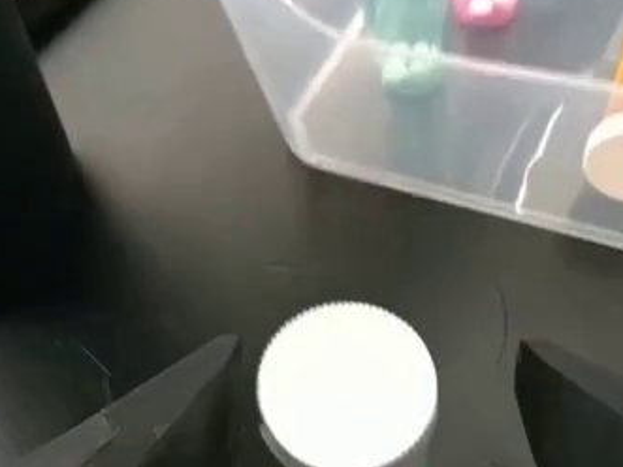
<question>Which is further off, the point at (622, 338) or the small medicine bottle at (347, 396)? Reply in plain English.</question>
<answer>The point at (622, 338) is further.</answer>
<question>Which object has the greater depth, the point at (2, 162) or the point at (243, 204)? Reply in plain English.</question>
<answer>Looks like the point at (243, 204).</answer>
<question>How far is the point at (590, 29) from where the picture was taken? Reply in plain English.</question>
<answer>215 millimetres.</answer>
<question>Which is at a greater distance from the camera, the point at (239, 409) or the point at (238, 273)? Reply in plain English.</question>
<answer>Probably the point at (238, 273).</answer>
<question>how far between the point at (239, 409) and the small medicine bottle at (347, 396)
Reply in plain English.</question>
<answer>Roughly 72 millimetres.</answer>
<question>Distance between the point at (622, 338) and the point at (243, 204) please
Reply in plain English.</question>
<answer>About 115 millimetres apart.</answer>
